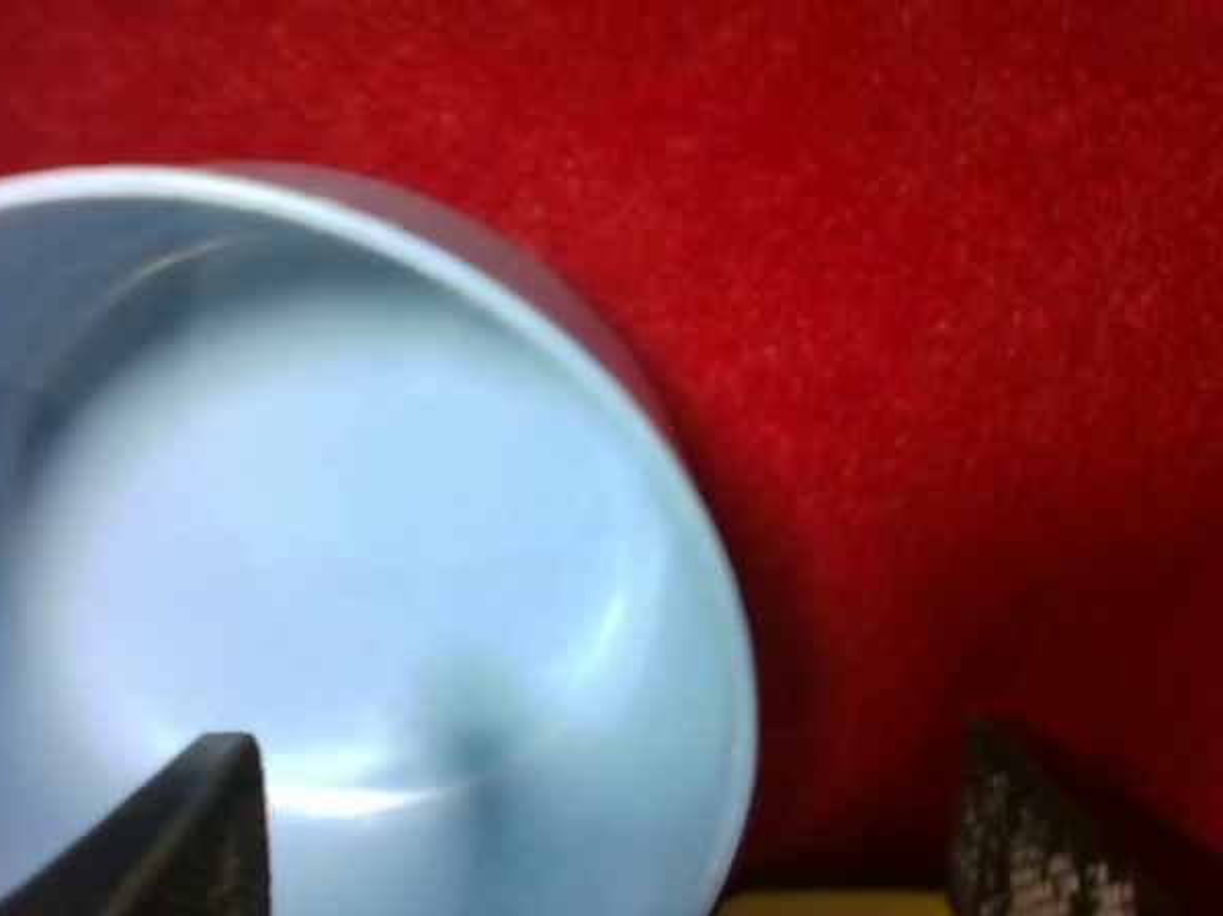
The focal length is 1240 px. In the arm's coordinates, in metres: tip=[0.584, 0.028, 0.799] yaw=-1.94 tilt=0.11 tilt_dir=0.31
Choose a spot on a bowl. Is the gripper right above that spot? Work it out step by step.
Bowl: pixel (320, 533)
Spot straight below the gripper: (604, 588)
Offset right in the picture ≈ -0.040 m
Offset up in the picture ≈ 0.006 m
Picture right, in the arm's axes = (cos(yaw), sin(yaw)) = (cos(-1.94), sin(-1.94)) = (-0.361, -0.933)
Picture up, in the arm's axes = (-sin(yaw), cos(yaw)) = (0.933, -0.361)
Move = offset right · picture right + offset up · picture up = -0.040 · (-0.361, -0.933) + 0.006 · (0.933, -0.361) = (0.020, 0.035) m
Goal = tip + move = (0.584, 0.028) + (0.020, 0.035) = (0.604, 0.063) m
Length of the move = √(0.020² + 0.035²) = 0.040 m
Lined up (within 0.02 m)? 0.040 ≥ 0.02, so no
